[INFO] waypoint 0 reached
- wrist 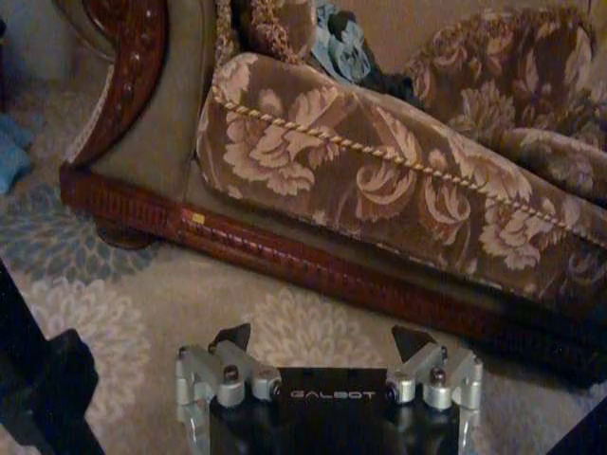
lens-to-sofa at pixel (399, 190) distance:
679mm
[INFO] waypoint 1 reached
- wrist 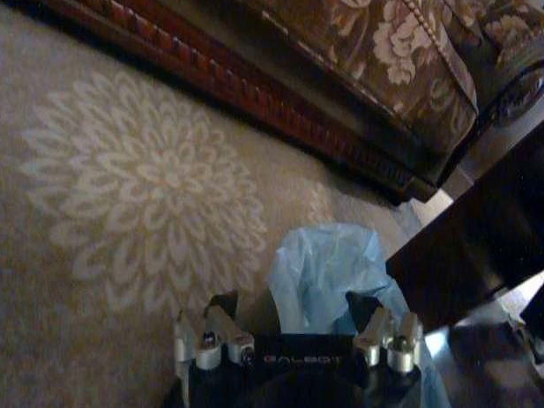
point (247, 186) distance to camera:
699mm
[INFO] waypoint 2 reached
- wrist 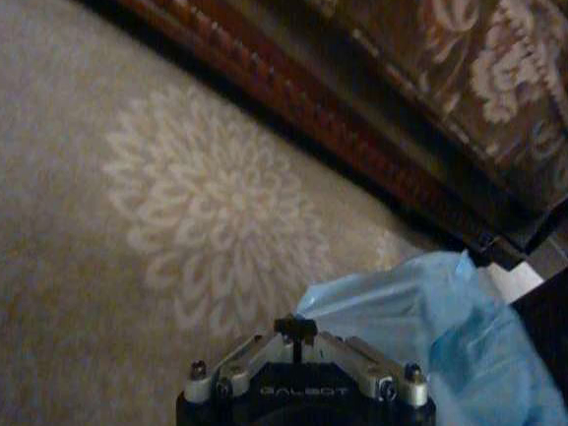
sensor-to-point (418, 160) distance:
842mm
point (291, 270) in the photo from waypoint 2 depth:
580mm
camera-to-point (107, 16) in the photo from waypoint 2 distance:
589mm
